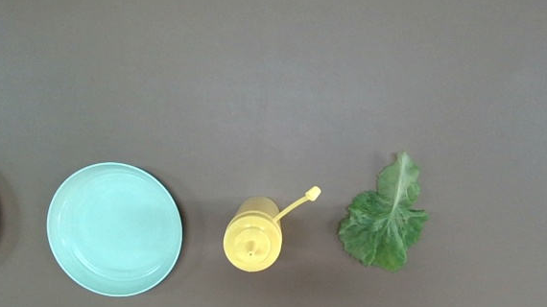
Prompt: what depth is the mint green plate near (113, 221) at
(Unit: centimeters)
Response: around 55.2 cm

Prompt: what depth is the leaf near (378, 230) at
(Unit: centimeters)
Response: around 53.8 cm

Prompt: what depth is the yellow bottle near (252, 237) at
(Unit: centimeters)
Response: around 38.9 cm

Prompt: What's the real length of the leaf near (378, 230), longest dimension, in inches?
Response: around 6.4 in

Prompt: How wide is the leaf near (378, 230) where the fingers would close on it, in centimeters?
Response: around 10.5 cm

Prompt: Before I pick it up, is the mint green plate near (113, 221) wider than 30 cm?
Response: no

